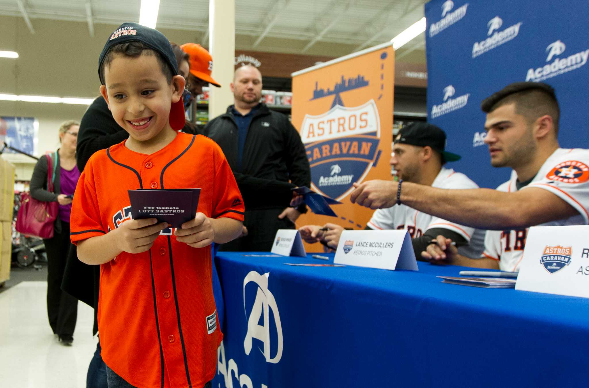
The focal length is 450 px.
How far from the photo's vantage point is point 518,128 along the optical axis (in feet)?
6.29

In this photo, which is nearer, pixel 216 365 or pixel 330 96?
pixel 216 365

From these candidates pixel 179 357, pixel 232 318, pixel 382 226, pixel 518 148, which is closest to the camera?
pixel 179 357

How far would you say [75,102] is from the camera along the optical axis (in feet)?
30.6

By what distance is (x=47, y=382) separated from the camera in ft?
7.38

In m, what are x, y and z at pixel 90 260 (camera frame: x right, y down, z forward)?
(-0.40, 0.13, 0.87)

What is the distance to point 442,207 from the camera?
135 centimetres

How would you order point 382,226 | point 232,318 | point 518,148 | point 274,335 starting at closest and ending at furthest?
point 274,335, point 232,318, point 518,148, point 382,226

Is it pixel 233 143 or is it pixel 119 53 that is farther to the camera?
pixel 233 143

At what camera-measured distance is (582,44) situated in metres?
2.07

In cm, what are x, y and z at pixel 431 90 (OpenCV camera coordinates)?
(94, -71, 309)

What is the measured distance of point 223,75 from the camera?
13.3 feet

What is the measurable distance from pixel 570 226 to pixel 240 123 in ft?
7.10

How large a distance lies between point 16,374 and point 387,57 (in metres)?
3.37

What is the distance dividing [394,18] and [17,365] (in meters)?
9.08

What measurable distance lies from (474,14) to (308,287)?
244 centimetres

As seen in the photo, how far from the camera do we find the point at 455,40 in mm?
2893

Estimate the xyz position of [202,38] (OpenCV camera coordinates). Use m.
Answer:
(-1.95, -3.29, 9.55)

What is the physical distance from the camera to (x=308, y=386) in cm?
98

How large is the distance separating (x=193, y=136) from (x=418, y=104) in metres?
6.31

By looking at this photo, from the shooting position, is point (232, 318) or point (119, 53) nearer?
point (119, 53)

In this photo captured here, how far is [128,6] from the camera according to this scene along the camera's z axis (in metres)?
8.24

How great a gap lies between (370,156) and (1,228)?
4.15 m
